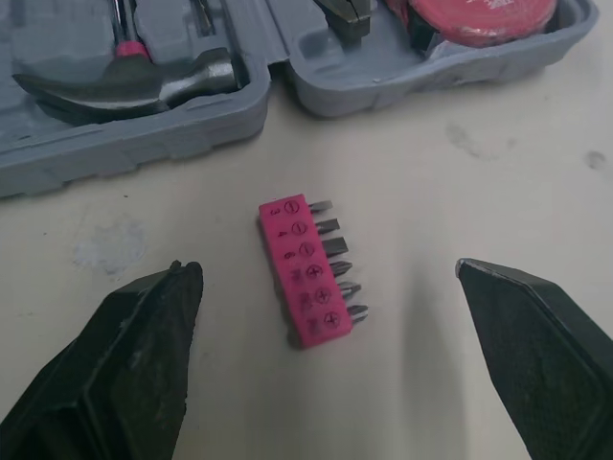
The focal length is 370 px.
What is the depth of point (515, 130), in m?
0.143
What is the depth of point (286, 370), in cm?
10.3
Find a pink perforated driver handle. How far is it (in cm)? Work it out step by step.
Pixel: (316, 304)
Opposite edges: (279, 201), (329, 341)
Size in the image = √((329 - 279)² + (341 - 201)²) = 149 px
Actual size ≈ 4.5 cm
Distance from the camera = focal length × actual size / size in the image = 370 × 4.5 / 149 = 11.2 cm
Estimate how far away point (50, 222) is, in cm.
11.6
